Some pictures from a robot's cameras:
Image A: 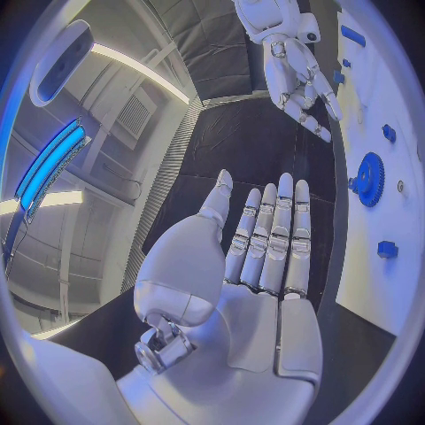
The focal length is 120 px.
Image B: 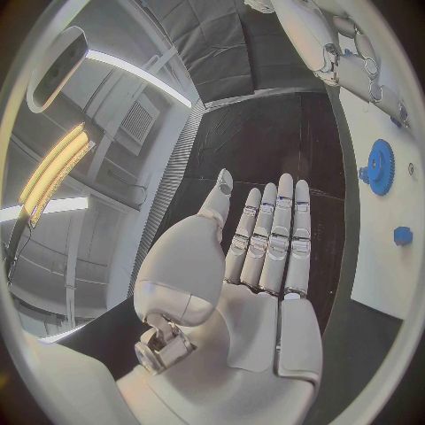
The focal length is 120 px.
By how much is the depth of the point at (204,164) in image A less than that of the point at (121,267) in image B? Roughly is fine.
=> 273 mm
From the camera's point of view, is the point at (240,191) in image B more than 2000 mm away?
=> no
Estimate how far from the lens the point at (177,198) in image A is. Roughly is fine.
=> about 996 mm
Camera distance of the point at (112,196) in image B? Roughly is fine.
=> about 1272 mm
